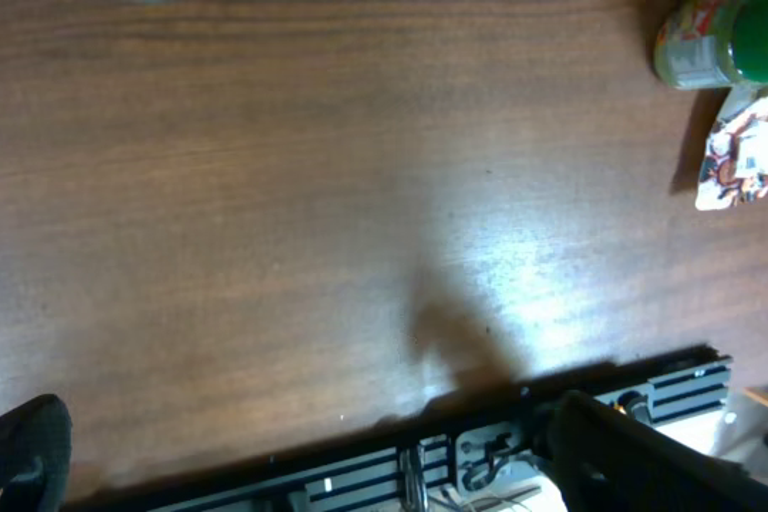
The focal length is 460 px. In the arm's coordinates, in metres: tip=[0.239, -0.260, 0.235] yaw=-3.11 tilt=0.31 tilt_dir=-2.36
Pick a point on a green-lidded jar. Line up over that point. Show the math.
Green-lidded jar: at (720, 34)
Going straight down, the gripper lands at: (248, 221)
Offset right in the picture: about 0.314 m
Offset up in the picture: about 0.129 m
Picture right, in the arm's axes = (cos(yaw), sin(yaw)) = (cos(-3.11), sin(-3.11)) = (-1.000, -0.032)
Picture up, in the arm's axes = (-sin(yaw), cos(yaw)) = (0.032, -1.000)
Move = offset right * picture right + offset up * picture up = 0.314 * (-1.000, -0.032) + 0.129 * (0.032, -1.000) = (-0.310, -0.139) m
New position = tip + move = (0.239, -0.260) + (-0.310, -0.139) = (-0.071, -0.399) m
Length of the move = sqrt((-0.310)^2 + (-0.139)^2) = 0.340 m
Lined up already (within 0.02 m)? 0.340 >= 0.02, so no
